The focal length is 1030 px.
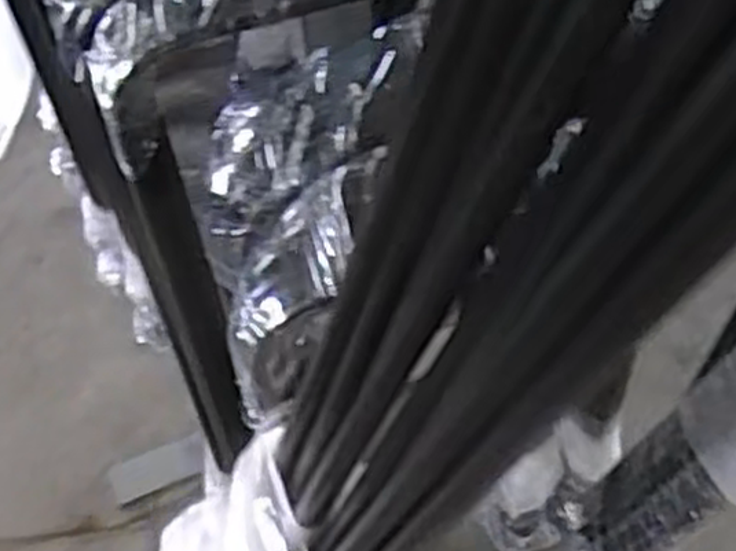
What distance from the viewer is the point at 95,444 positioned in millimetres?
1279

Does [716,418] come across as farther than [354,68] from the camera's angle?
Yes

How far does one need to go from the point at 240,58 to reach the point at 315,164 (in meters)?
0.086

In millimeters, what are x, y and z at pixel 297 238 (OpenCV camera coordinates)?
(-34, -18, 497)

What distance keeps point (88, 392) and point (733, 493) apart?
0.930 meters

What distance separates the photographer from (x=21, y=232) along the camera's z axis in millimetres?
1436

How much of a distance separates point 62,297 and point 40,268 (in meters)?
0.058

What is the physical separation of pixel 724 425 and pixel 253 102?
30.8cm

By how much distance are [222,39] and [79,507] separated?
0.861 m

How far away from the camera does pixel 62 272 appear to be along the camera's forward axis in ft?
4.639

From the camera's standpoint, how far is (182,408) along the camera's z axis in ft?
4.303

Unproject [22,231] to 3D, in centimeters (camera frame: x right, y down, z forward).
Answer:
(-49.1, -6.3, 143.8)

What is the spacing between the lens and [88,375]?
133.5 centimetres

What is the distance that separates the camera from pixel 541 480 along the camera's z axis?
111.0 centimetres

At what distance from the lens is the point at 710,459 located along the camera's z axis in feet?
1.921

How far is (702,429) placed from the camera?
1.931 feet

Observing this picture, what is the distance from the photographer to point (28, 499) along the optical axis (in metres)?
1.253

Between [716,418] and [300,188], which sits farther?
[716,418]

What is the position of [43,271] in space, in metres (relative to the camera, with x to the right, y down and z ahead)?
(-0.452, -0.006, 1.414)

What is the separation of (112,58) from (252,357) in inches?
7.80
